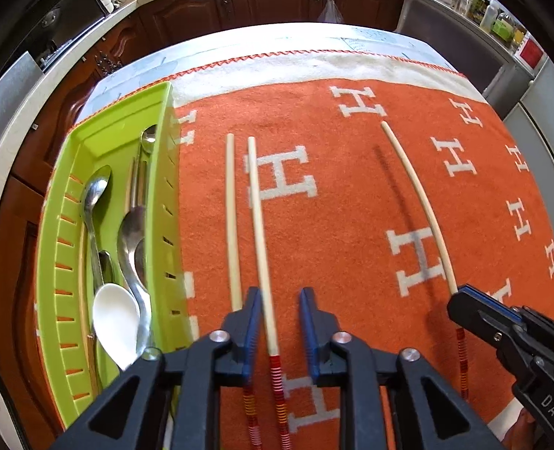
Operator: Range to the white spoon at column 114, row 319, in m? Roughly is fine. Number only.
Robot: 0.10
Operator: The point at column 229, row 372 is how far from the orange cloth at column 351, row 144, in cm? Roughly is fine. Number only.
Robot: 17
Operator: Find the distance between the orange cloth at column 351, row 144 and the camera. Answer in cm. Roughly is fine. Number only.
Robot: 16
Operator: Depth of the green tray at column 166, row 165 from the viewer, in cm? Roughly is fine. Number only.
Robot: 13
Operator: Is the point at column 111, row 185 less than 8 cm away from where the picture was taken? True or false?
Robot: False.
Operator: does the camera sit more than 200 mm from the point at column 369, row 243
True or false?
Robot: False.
